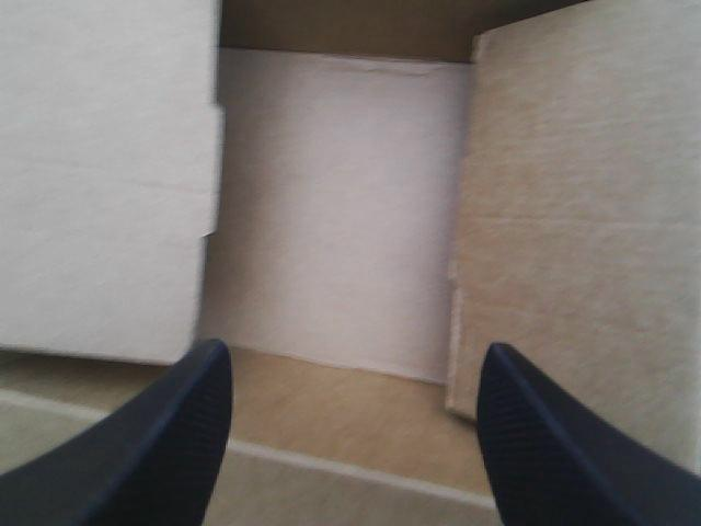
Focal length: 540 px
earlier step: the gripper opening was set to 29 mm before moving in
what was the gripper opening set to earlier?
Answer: 29 mm
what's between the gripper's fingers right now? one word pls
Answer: nothing
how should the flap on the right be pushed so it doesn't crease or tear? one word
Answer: gently
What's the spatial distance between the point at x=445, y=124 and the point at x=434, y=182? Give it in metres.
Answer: 0.032
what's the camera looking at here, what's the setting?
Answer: it's looking down into an open cardboard box.
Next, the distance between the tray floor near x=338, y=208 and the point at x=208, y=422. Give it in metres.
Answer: 0.203
